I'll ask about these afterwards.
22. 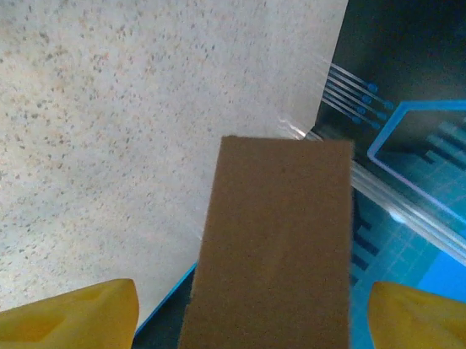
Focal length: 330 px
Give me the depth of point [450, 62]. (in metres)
Depth: 0.426 m.
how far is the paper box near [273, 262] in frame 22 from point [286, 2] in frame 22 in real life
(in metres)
0.313 m
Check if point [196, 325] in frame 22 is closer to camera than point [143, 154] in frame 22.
Yes
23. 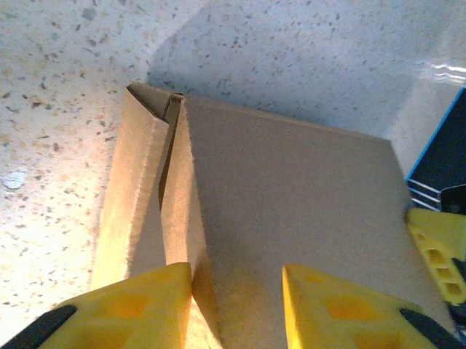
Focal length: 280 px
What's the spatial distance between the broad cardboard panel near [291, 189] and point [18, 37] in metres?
Close to 0.117 m.
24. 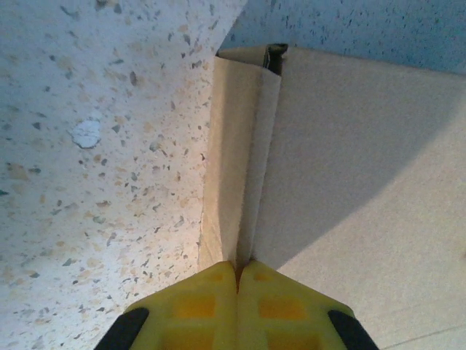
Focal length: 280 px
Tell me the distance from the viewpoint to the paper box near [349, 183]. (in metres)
Approximately 0.098 m.
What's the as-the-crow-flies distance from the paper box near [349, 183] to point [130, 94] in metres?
I'd say 0.076 m.
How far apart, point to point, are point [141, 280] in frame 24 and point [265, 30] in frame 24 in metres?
About 0.107 m apart.
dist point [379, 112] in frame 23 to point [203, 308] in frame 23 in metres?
Around 0.330 m, point to point.
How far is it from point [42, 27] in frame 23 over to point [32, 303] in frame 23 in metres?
0.129 m or so.
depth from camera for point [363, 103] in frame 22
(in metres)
About 0.613 m from the camera.
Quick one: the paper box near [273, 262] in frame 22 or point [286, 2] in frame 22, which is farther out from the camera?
It's point [286, 2] in frame 22.
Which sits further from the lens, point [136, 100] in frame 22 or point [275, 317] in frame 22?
My answer is point [136, 100] in frame 22.
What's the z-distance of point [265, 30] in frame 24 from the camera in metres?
Depth: 0.107 m.
